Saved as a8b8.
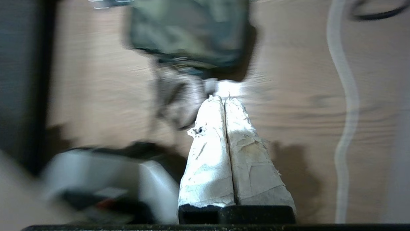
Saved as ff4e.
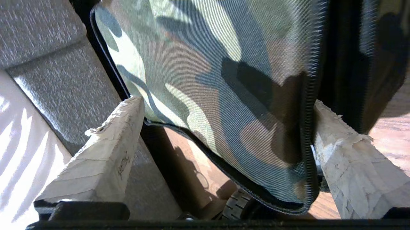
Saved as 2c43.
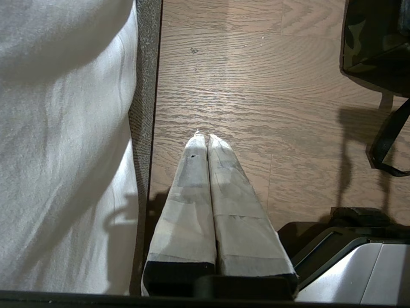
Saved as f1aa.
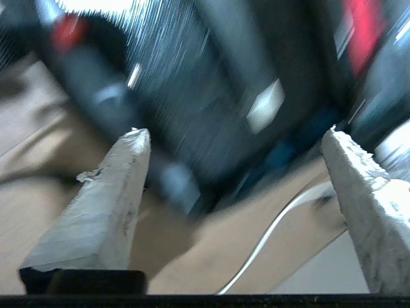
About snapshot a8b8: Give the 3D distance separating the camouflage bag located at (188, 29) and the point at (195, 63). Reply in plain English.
Close to 8.6 cm.
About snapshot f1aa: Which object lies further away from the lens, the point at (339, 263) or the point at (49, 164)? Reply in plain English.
The point at (339, 263), it's more distant.
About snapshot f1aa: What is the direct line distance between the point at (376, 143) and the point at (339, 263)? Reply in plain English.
They're about 33.4 cm apart.
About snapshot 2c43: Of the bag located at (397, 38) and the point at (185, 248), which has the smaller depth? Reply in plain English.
Looks like the point at (185, 248).
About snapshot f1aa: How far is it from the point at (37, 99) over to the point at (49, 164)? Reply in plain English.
Roughly 8.4 cm in a straight line.
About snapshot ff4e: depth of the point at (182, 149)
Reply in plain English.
Approximately 82.5 cm.
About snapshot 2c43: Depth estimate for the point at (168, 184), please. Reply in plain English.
61.6 cm.
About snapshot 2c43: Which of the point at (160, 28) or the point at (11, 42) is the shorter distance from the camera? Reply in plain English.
It's the point at (11, 42).
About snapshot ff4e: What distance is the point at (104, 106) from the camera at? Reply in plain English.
Approximately 67.1 cm.
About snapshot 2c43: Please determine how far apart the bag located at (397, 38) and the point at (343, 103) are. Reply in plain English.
Close to 17.7 cm.
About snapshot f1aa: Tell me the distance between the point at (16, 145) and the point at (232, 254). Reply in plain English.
The distance is about 42.4 cm.
